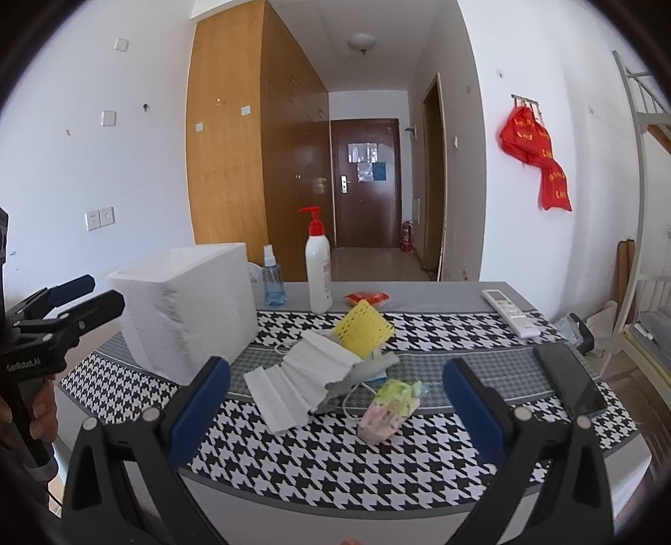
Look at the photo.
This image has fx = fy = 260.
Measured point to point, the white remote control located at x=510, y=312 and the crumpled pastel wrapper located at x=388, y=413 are 335 millimeters apart.
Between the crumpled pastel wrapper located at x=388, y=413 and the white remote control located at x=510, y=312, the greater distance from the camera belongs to the white remote control.
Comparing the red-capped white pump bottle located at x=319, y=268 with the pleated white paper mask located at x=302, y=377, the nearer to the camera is the pleated white paper mask.
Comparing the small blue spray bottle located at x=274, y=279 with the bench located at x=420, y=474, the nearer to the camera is the bench.
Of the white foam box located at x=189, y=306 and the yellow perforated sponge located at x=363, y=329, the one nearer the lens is the white foam box.
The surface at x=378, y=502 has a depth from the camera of 160 millimeters.
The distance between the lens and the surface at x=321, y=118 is 2794 millimeters.
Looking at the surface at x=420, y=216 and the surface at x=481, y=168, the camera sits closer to the surface at x=481, y=168.
